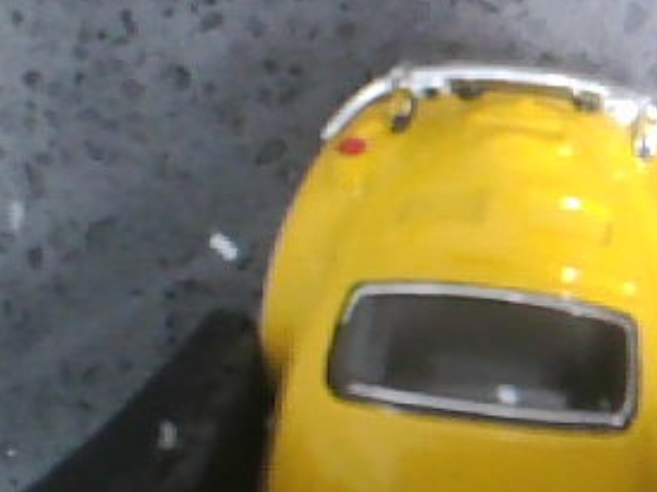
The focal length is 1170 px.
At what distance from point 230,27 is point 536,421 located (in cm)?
5.9

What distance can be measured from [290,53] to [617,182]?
0.136 ft

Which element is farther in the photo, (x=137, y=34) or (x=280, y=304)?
(x=137, y=34)

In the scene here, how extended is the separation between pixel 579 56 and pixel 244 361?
0.156 feet

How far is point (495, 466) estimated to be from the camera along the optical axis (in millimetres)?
93

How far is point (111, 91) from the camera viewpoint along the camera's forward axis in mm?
134

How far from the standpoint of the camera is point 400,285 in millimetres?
99

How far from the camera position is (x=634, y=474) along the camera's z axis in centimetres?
9.3

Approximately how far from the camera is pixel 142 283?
0.137 metres

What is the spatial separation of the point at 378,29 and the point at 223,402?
4.7 cm

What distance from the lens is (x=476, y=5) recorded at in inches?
4.82

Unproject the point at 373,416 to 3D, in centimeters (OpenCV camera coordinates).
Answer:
(0.4, 1.3, 9.5)

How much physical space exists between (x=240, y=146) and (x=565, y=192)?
0.141 ft

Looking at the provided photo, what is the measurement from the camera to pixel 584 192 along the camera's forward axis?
10.2 cm

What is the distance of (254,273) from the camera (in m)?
0.134

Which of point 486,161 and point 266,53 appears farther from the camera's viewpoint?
point 266,53

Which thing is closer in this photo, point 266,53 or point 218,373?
point 218,373

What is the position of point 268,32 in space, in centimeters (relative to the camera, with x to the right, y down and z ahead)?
(-0.7, -2.3, 12.8)

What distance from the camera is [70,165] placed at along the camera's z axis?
0.448ft

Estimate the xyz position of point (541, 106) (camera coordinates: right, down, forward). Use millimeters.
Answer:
(20, -13, 108)
